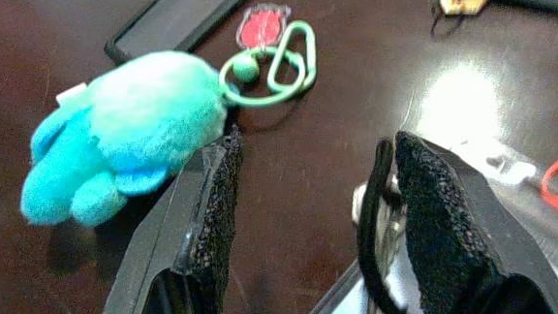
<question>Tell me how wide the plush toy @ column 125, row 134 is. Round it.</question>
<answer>6 cm</answer>
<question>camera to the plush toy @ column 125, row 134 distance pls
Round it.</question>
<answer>17 cm</answer>
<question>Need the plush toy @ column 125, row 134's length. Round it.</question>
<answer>11 cm</answer>
